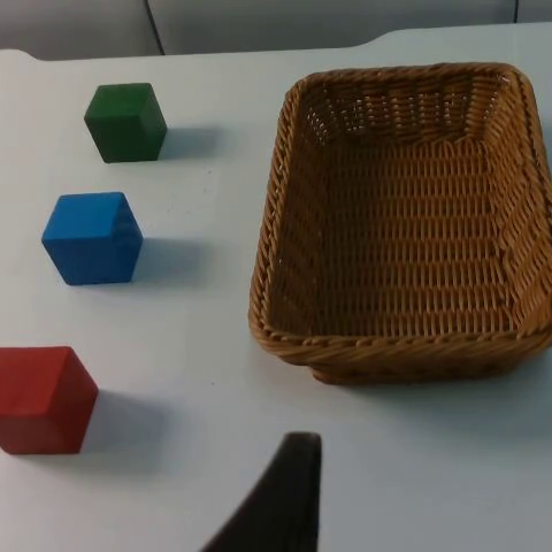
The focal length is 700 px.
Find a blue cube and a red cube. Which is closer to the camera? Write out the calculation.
Blue cube: pixel (92, 238), depth ≈ 50.7 cm
Red cube: pixel (39, 391), depth ≈ 42.2 cm
Compare the depths: 42.2 < 50.7
Answer: red cube
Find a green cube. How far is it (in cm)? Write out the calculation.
Position in the image: (123, 117)
Opposite edges: (123, 84), (127, 161)
Size in pixels = √((127 − 123)² + (161 − 84)²) = 77 px
Real size ≈ 6.8 cm
Distance = focal length × real size ÷ size in pixels = 700 × 6.8 ÷ 77 = 61.8 cm
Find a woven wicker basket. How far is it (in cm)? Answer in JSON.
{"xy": [414, 261], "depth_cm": 52.7}
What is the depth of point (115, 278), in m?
0.54
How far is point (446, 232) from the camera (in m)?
0.54
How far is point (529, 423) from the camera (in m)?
0.43
